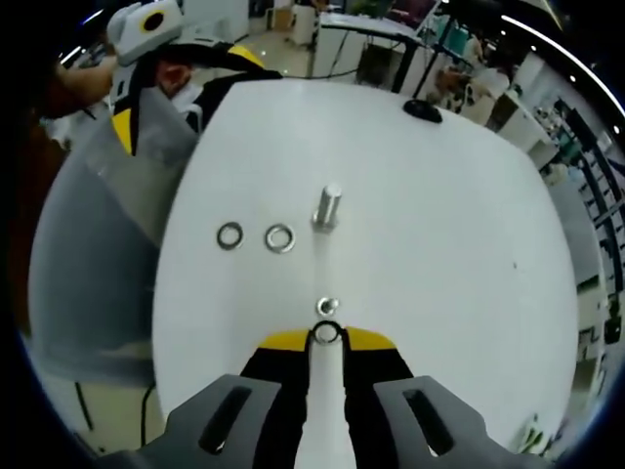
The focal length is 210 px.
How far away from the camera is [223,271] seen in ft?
0.701

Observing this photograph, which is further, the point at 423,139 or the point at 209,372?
the point at 423,139

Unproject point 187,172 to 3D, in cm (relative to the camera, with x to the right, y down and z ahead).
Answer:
(-20.6, -10.2, 26.1)

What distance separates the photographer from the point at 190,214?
0.235 metres

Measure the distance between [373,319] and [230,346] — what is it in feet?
0.517

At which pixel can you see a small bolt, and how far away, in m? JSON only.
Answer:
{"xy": [329, 306], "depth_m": 0.213}

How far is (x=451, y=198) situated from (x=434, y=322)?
20.9 cm

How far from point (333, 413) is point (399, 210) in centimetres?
27.1

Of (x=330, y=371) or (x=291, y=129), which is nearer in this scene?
(x=330, y=371)

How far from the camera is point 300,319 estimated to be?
0.204 metres

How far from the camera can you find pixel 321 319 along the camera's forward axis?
20.7cm

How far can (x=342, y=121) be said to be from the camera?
0.339m

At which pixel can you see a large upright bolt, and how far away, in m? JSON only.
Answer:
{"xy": [327, 207], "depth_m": 0.206}

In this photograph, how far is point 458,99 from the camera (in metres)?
1.356

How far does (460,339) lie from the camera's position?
208 millimetres

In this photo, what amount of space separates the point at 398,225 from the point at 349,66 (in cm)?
198.4

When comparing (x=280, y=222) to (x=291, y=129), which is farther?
(x=291, y=129)

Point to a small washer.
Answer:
(327, 333)

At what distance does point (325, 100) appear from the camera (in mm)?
366

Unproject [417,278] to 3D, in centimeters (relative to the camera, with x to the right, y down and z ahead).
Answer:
(12.2, 5.0, 23.6)
